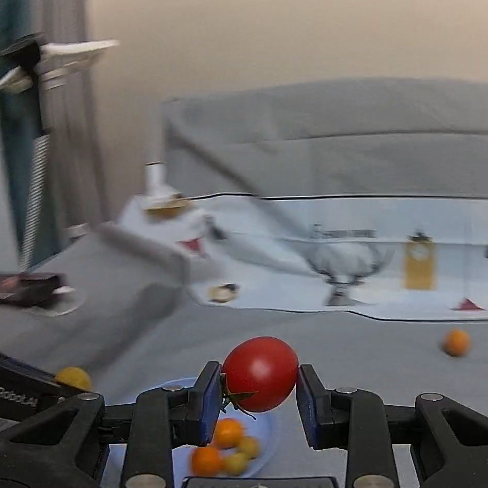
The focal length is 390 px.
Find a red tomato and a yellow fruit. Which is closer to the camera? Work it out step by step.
Red tomato: at (262, 365), depth: about 13.4 cm
Yellow fruit: at (248, 444), depth: about 40.6 cm
Comparison: 13.4 < 40.6
Answer: red tomato
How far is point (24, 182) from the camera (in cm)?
94.8
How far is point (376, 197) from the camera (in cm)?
72.6
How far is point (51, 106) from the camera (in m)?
0.792
